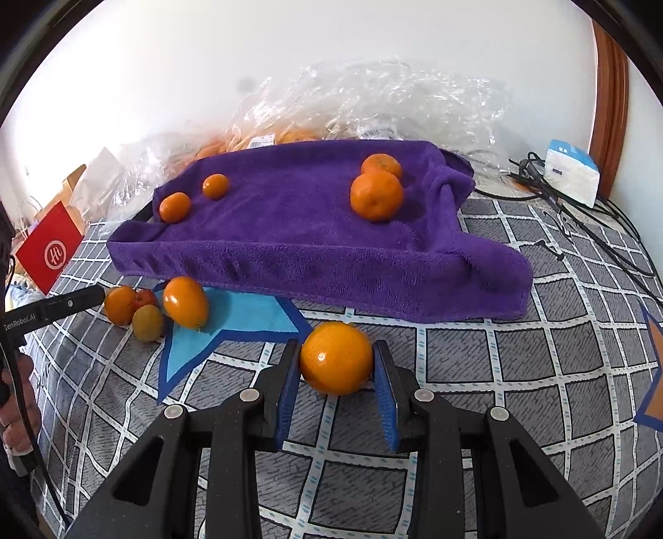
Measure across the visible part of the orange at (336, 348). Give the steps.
Physical size ~ 3.3 cm
Edges: (336, 321), (336, 395)
Apparent size = 395 - 321 = 74 px
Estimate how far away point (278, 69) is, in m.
0.330
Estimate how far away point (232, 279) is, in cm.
16.4
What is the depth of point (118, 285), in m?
0.200
